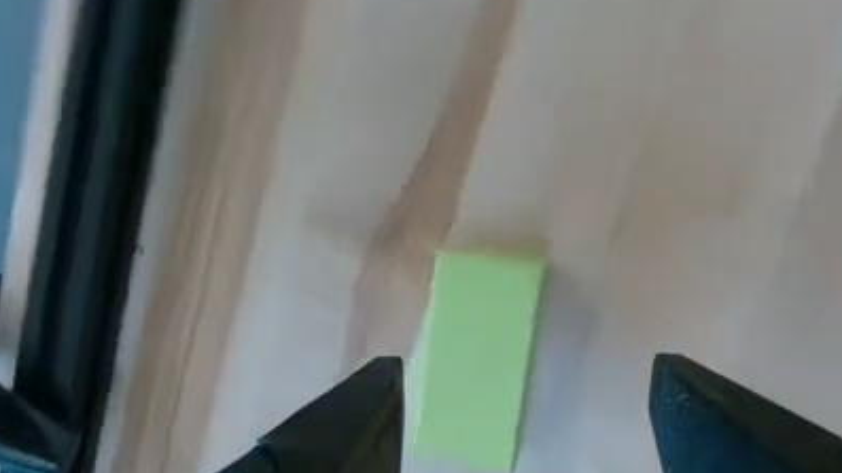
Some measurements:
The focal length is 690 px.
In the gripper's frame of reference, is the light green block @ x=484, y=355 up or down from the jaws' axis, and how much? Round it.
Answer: down 0.04m
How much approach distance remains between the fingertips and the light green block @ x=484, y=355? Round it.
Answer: about 0.08m
